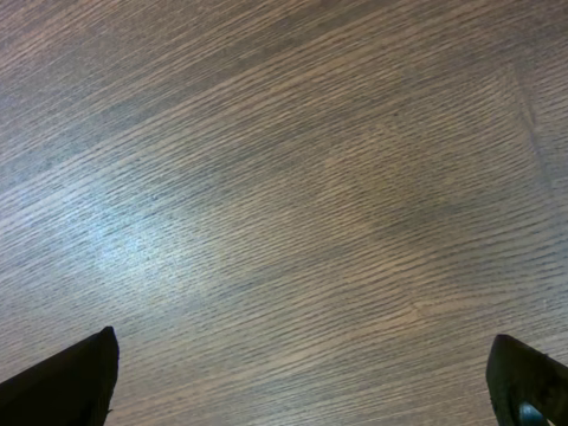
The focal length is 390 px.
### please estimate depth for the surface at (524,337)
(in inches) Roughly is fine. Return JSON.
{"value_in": 7}

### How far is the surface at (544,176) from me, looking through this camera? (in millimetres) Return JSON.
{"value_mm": 166}

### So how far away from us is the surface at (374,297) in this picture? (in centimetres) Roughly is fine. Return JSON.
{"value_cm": 19}

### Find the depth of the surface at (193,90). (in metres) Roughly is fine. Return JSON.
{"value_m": 0.19}

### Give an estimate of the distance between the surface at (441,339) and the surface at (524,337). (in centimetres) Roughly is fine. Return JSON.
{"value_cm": 4}

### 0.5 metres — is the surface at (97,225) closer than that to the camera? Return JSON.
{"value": true}

